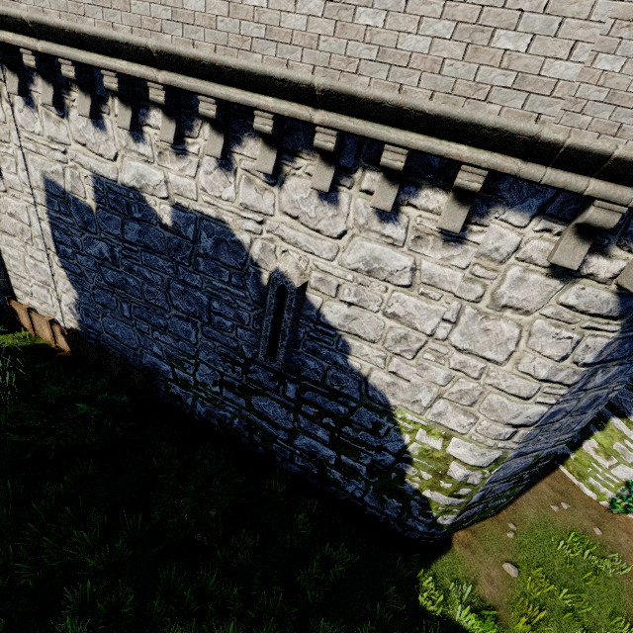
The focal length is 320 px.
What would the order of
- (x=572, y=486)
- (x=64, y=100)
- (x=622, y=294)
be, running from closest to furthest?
1. (x=622, y=294)
2. (x=64, y=100)
3. (x=572, y=486)

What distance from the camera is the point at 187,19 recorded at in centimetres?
432

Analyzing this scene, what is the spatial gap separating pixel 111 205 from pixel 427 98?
675 centimetres

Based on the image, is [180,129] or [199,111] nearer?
[199,111]

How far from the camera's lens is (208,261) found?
6625mm

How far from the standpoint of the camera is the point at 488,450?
19.5 feet

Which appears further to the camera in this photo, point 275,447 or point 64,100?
point 275,447

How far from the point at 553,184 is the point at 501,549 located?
8.89 metres

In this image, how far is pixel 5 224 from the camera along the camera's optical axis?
889 cm

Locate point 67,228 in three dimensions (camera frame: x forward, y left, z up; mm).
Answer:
(7969, 6263, 2204)

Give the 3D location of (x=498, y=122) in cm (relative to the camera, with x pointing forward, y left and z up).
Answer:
(346, -199, 212)

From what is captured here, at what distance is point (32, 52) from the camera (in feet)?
18.7

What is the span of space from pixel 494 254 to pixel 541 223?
0.65m

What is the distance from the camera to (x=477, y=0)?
3178 mm

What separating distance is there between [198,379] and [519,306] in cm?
747

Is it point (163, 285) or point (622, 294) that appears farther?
point (163, 285)

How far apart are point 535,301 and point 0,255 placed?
13.9 meters

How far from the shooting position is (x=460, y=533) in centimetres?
816

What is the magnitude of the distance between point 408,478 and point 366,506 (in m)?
1.76

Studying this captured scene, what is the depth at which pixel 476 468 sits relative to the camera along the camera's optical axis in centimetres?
623

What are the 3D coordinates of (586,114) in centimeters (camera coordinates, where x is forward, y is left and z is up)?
(322, -274, 206)

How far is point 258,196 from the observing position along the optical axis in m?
5.55

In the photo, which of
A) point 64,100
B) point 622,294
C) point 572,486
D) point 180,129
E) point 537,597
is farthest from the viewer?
point 572,486
